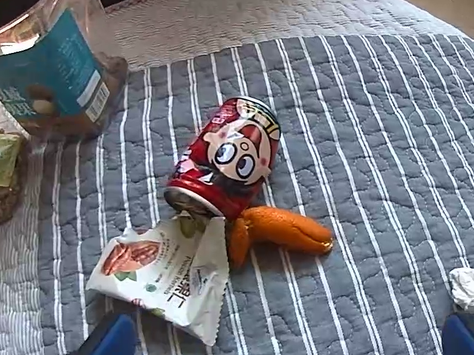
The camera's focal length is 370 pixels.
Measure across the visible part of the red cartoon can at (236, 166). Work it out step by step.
True size ≈ 5.4 cm
Endpoints: (194, 140), (262, 183)
Apparent size = √((262 − 194)² + (183 − 140)²) = 80 px
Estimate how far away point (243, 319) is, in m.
0.23
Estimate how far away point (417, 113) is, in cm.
30.8
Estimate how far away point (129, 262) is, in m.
0.23
